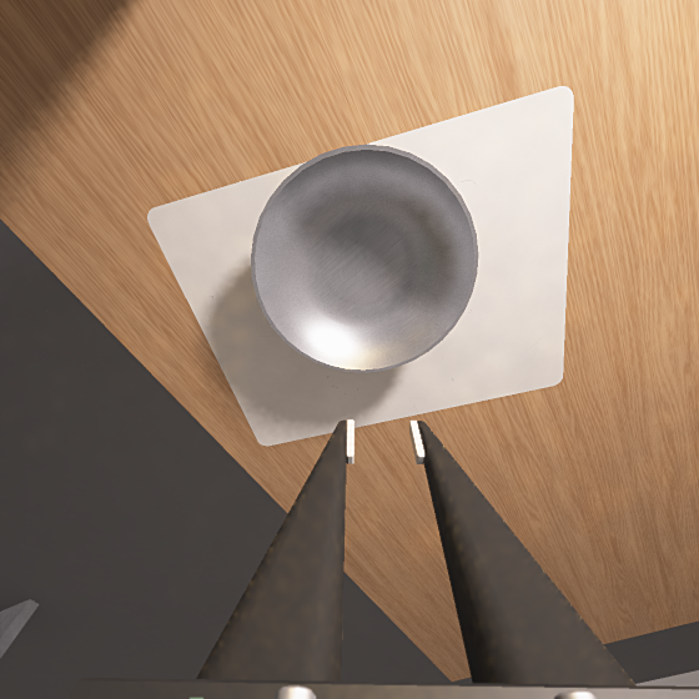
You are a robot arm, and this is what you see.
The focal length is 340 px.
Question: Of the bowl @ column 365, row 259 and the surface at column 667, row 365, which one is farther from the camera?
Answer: The surface at column 667, row 365.

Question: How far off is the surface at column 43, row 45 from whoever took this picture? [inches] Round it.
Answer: 9 inches.

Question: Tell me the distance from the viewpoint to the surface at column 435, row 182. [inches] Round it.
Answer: 9 inches.

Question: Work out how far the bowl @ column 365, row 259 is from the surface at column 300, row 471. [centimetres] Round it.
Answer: 27 centimetres.

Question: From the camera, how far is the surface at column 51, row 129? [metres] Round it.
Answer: 0.25 metres.

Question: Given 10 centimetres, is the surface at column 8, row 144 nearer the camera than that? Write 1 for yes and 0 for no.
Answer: 0

